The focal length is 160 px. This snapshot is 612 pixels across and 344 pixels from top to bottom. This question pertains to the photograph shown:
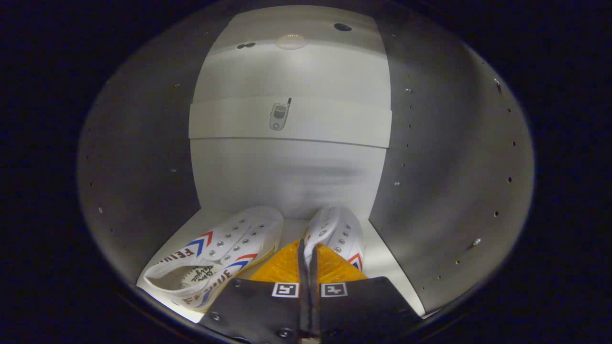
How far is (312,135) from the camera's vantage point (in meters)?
0.223

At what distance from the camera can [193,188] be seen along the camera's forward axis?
0.237 m

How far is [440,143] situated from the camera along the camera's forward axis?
118 millimetres

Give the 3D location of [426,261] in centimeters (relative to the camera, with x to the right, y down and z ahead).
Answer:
(12.6, 10.3, 11.0)

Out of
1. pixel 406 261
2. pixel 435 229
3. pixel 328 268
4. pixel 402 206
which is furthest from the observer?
pixel 402 206

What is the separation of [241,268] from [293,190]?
163 mm

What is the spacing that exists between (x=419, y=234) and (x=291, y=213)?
0.207 metres

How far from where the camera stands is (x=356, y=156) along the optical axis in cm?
23.7

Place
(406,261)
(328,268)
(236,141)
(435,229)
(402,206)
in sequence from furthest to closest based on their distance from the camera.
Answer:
(236,141) > (402,206) > (406,261) > (435,229) > (328,268)

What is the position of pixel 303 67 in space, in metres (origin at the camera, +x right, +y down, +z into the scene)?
(-0.010, -0.199, 0.185)

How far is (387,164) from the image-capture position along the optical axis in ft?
0.758

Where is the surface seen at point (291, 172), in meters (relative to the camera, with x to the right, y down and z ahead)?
(-0.029, -0.011, 0.242)

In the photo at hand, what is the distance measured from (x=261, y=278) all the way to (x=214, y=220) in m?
0.208

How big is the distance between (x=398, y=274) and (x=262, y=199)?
248mm

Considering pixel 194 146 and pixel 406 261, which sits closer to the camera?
pixel 406 261

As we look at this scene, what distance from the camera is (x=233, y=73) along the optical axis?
17.8 cm

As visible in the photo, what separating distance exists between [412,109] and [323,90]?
0.133 meters

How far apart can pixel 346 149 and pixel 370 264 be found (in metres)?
0.193

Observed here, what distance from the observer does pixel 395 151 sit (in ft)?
0.688

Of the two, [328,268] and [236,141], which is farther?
[236,141]

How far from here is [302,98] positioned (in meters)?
0.203

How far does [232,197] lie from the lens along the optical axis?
0.254 m
